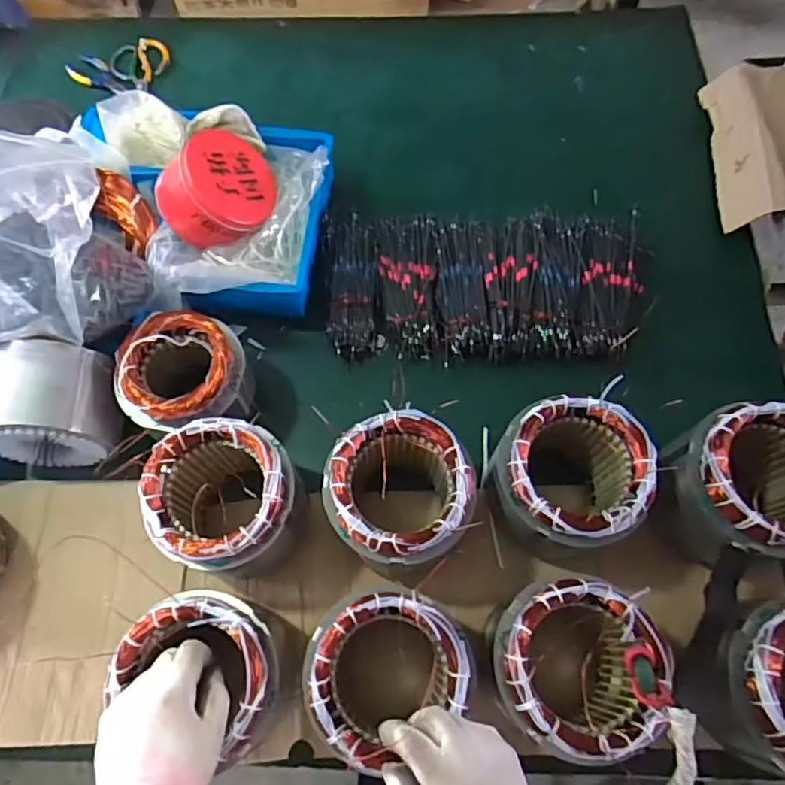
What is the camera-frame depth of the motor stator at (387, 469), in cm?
61.7
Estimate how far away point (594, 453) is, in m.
0.57
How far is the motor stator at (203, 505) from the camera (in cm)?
64.6
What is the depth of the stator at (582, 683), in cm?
55.6
